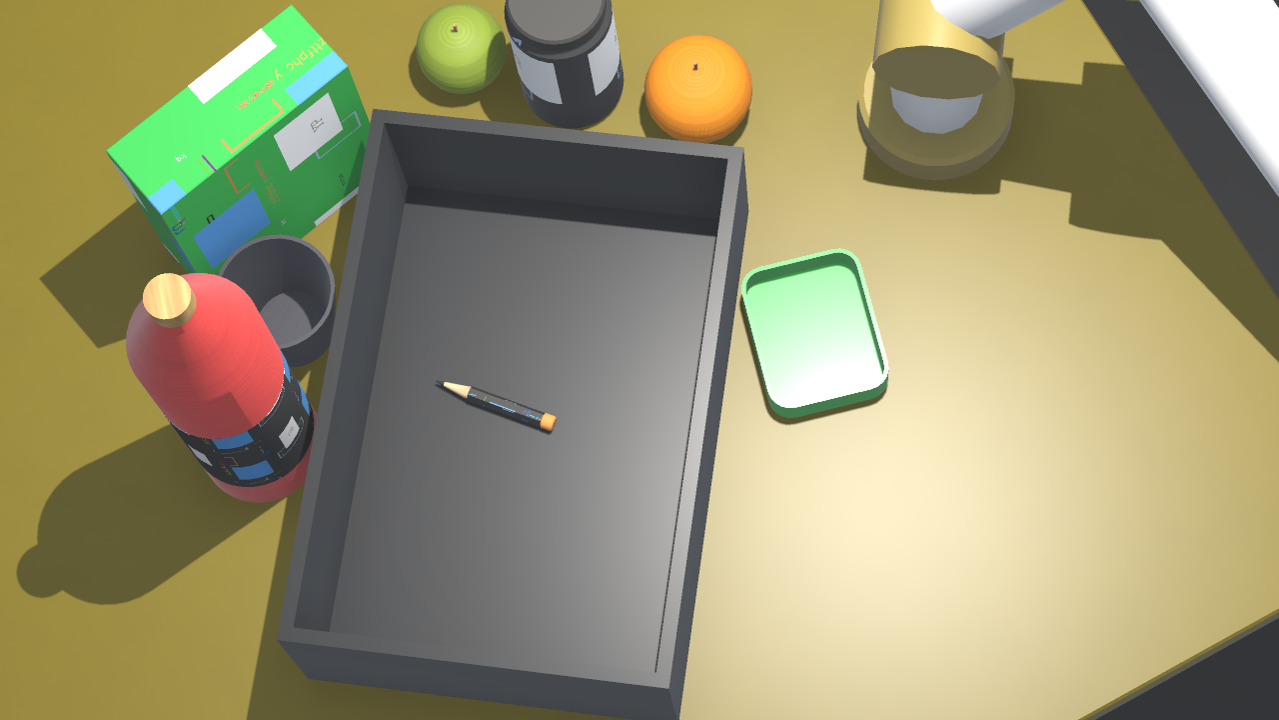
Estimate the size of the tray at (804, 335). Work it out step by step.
Physical size ≈ 8.8 cm
Opposite edges: (754, 349), (874, 317)
Size in pixels = √((874 - 754)² + (349 - 317)²) = 124 px
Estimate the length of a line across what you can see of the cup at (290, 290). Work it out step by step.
Physical size ≈ 9.0 cm
Opposite edges: (251, 240), (330, 341)
Size in pixels = √((330 - 251)² + (341 - 240)²) = 128 px
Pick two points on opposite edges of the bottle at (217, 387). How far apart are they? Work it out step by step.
Physical size ≈ 8.5 cm
Opposite edges: (166, 417), (281, 351)
Size in pixels = √((281 - 166)² + (417 - 351)²) = 133 px
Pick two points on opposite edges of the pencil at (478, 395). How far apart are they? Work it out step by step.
Physical size ≈ 9.3 cm
Opposite edges: (436, 380), (555, 424)
Size in pixels = √((555 - 436)² + (424 - 380)²) = 127 px
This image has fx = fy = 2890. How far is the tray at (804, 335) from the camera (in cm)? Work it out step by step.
Distance from the camera = focal length · physical size / size in pixels = 2890 · 8.8 / 124 = 205.1 cm
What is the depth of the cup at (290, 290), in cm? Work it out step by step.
Distance from the camera = focal length · physical size / size in pixels = 2890 · 9.0 / 128 = 203.2 cm
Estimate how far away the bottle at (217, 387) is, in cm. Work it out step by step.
Distance from the camera = focal length · physical size / size in pixels = 2890 · 8.5 / 133 = 184.7 cm
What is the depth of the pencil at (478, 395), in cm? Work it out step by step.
Distance from the camera = focal length · physical size / size in pixels = 2890 · 9.3 / 127 = 211.6 cm
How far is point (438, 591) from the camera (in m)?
2.02
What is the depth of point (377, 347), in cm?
207.2
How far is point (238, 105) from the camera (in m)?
1.95
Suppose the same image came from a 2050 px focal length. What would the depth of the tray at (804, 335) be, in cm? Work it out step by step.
Distance from the camera = focal length · physical size / size in pixels = 2050 · 8.8 / 124 = 145.5 cm
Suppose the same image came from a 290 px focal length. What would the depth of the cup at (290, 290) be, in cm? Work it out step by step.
Distance from the camera = focal length · physical size / size in pixels = 290 · 9.0 / 128 = 20.4 cm
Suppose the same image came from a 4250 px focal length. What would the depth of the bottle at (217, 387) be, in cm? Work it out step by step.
Distance from the camera = focal length · physical size / size in pixels = 4250 · 8.5 / 133 = 271.6 cm
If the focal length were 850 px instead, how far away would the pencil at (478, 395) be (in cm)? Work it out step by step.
Distance from the camera = focal length · physical size / size in pixels = 850 · 9.3 / 127 = 62.2 cm
